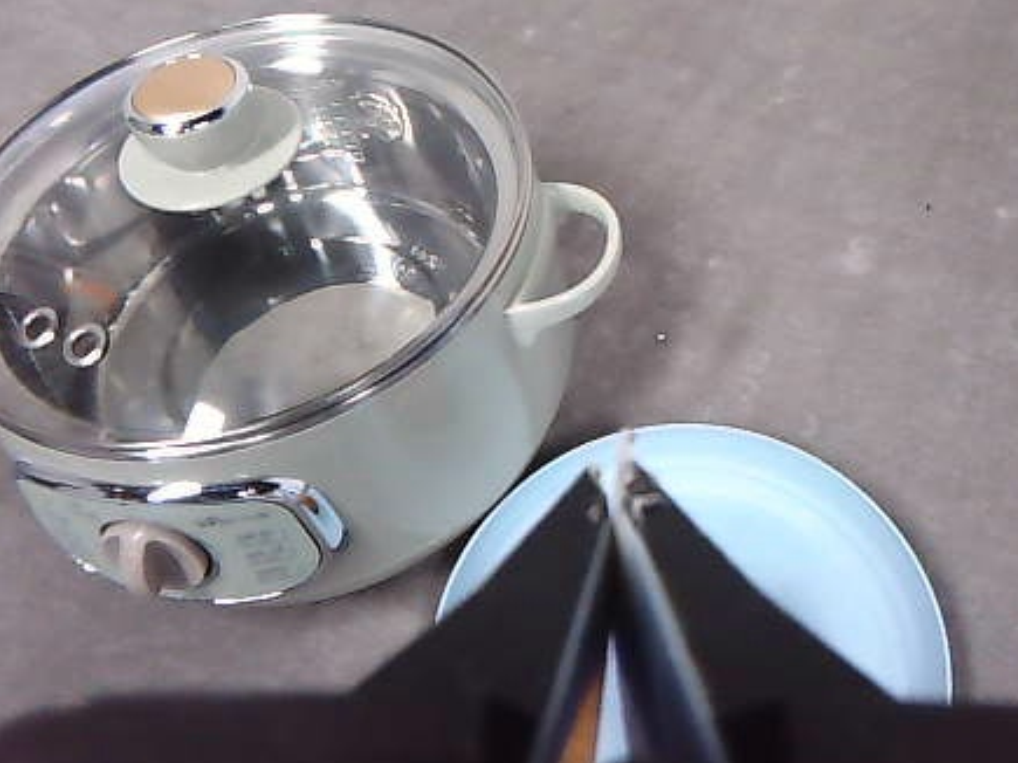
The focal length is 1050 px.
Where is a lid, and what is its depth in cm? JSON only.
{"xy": [230, 235], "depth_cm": 52.7}
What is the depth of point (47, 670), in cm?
44.9
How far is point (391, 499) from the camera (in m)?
0.410
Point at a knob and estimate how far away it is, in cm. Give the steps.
Pixel: (153, 560)
Edges: (106, 558), (209, 558)
Size in pixels = 209 - 106 = 103 px
True size ≈ 3.9 cm
Distance from the camera = focal length * true size / size in pixels = 1050 * 3.9 / 103 = 39.8 cm
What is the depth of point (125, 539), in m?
0.384
